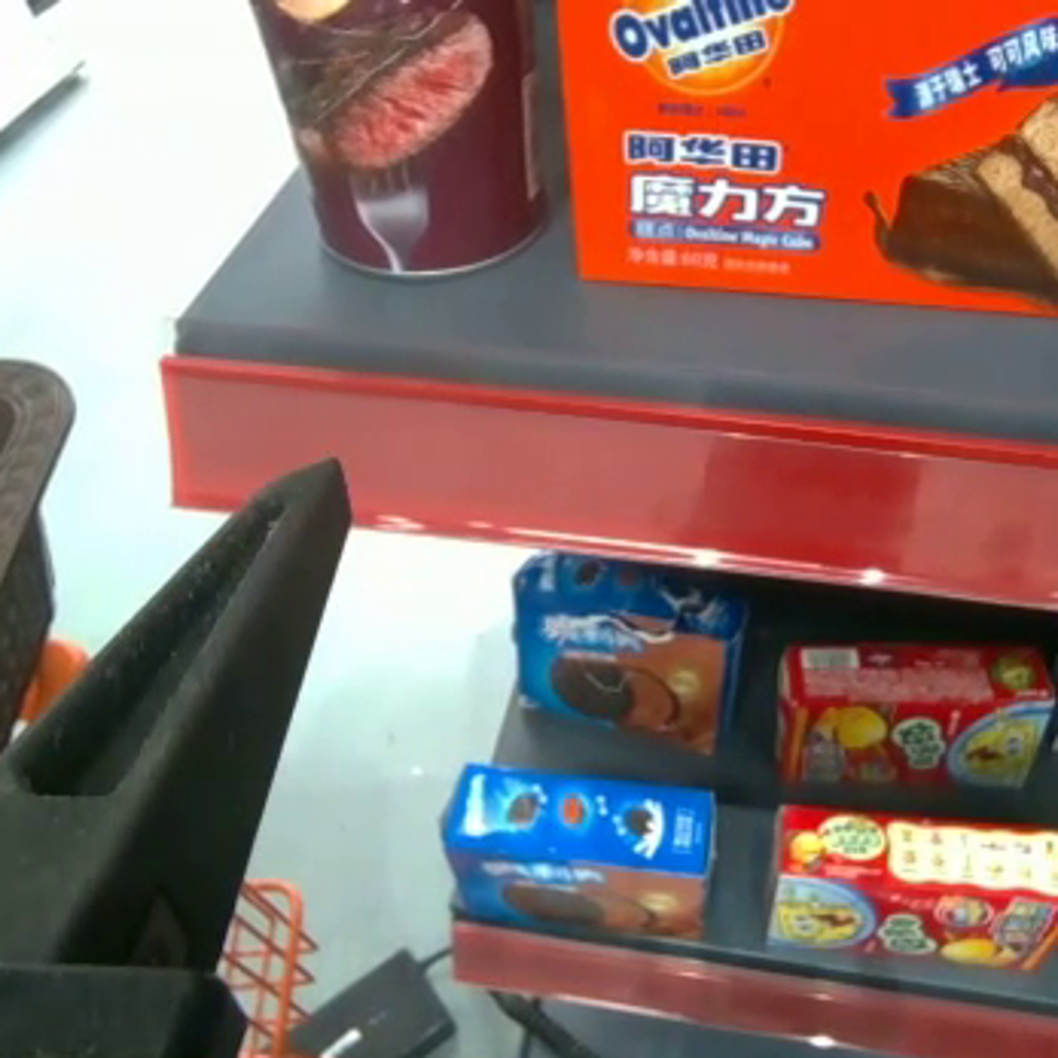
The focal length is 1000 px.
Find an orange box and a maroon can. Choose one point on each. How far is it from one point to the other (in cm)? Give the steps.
Orange box: pixel (1053, 157), depth ≈ 22.4 cm
Maroon can: pixel (400, 71), depth ≈ 23.3 cm
Difference in the image plane ≈ 15.1 cm
Depth difference = 23.3 − 22.4 = 0.9 cm
Straight-line distance = √(difference in the image plane² + depth difference²) = √(15.1² + 0.9²) = 15.1 cm
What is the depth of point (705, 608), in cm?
54.9
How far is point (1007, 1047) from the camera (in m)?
0.528
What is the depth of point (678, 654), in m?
0.562
